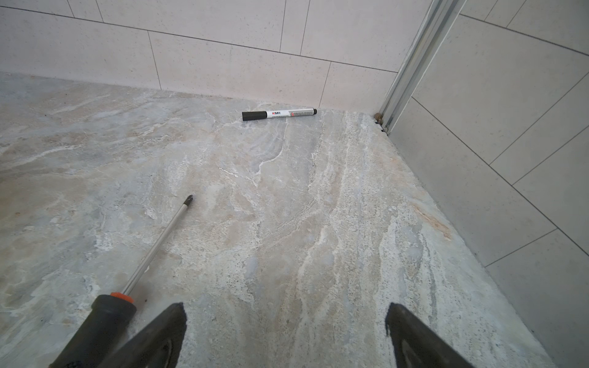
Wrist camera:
the screwdriver located at (153, 251) depth from viewpoint: 18.6 centimeters
measured depth of the table located at (286, 206): 24.5 centimeters
depth difference (point (97, 172) farther than point (252, 262)): 4.1 centimeters
depth difference (point (478, 55) farther than point (291, 234)): 6.5 centimeters
3D distance between the screwdriver located at (153, 251) and the table located at (286, 206): 13.8 centimeters
